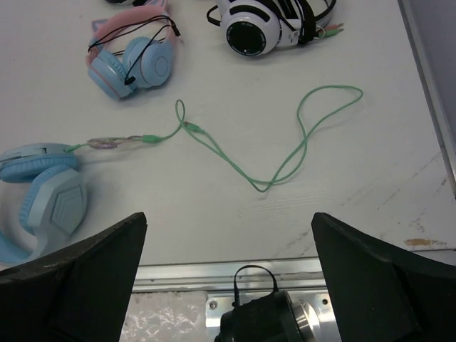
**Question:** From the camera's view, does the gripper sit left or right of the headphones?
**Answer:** right

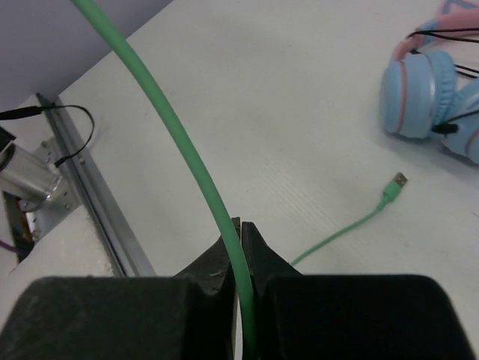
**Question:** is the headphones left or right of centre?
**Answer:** right

